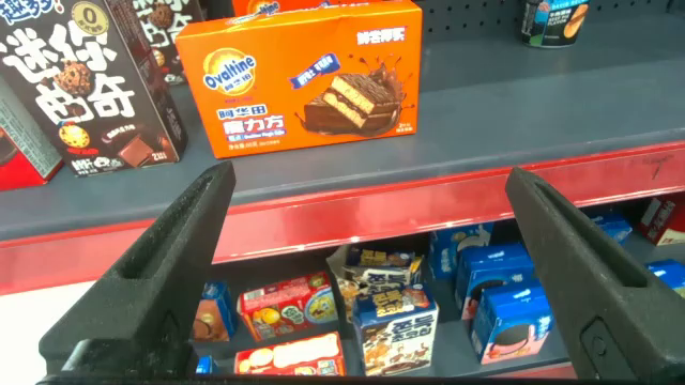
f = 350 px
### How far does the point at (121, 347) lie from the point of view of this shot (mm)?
About 63 millimeters.

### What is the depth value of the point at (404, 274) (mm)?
It's roughly 436 millimeters from the lens.

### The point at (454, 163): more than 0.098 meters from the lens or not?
Yep.

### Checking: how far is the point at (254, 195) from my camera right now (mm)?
The camera is 216 millimeters from the point at (254, 195).

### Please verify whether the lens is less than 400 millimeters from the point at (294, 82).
Yep.

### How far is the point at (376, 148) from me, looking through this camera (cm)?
Around 24.4 centimeters.

